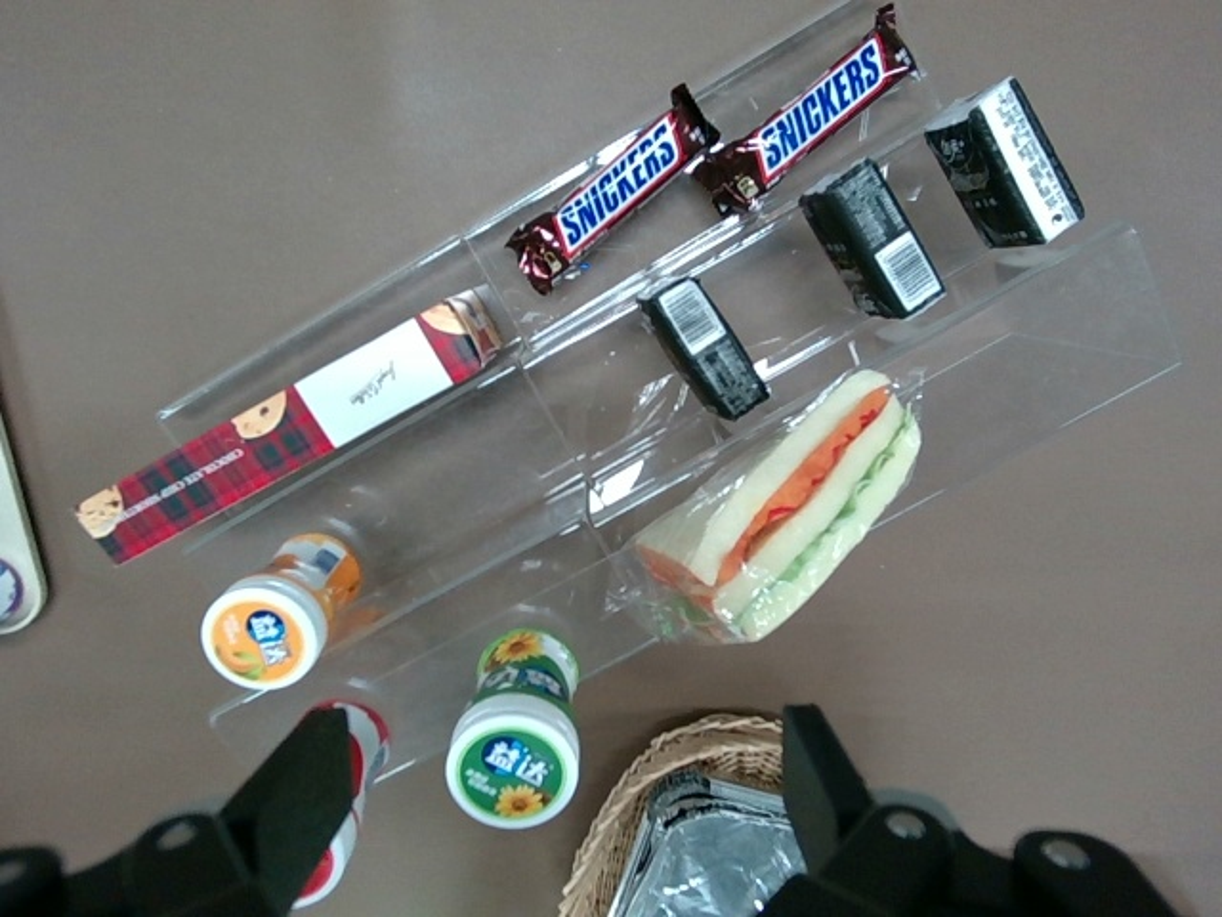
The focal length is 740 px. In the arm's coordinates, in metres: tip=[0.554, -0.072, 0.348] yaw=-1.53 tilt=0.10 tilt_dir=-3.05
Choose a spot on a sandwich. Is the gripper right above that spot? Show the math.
Sandwich: at (760, 535)
Going straight down, the gripper lands at: (604, 419)
Error right in the picture ≈ 0.064 m
Error up in the picture ≈ -0.007 m
Picture right, in the arm's axes = (cos(yaw), sin(yaw)) = (cos(-1.53), sin(-1.53)) = (0.041, -0.999)
Picture up, in the arm's axes = (-sin(yaw), cos(yaw)) = (0.999, 0.041)
Move = error right × picture right + error up × picture up = 0.064 × (0.041, -0.999) + (-0.007) × (0.999, 0.041) = (-0.004, -0.064) m
Target = tip + move = (0.554, -0.072) + (-0.004, -0.064) = (0.550, -0.136) m
Distance to move = √((-0.004)² + (-0.064)²) = 0.064 m
Lined up (within 0.02 m)? 0.064 ≥ 0.02, so no
